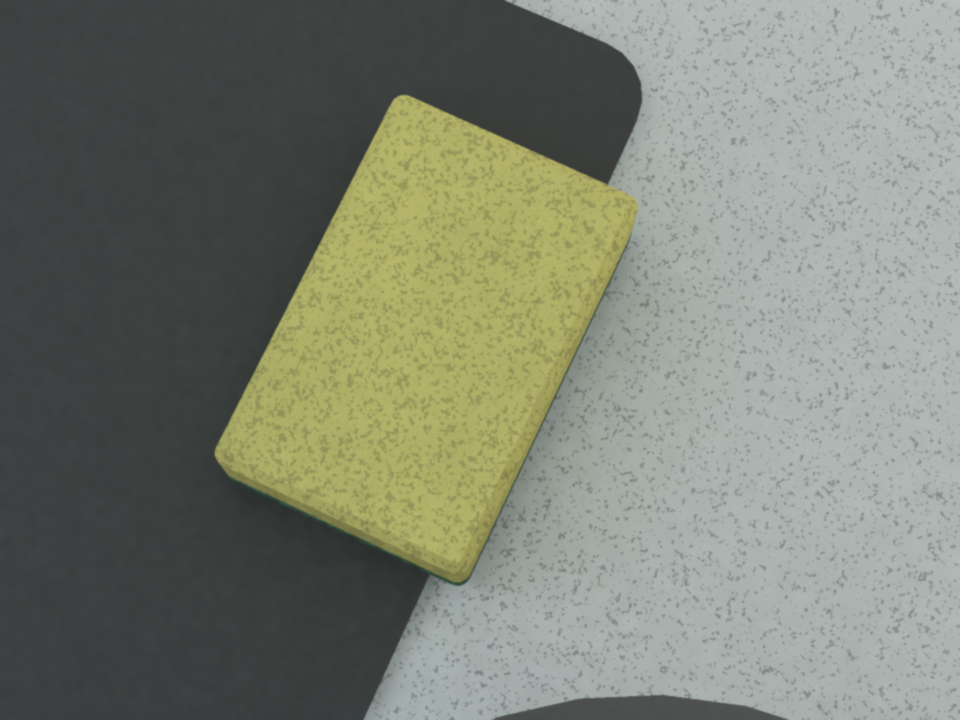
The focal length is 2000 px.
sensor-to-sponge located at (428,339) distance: 15.9 inches
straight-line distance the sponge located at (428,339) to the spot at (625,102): 3.0 inches
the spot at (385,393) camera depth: 15.8 inches
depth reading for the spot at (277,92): 17.3 inches
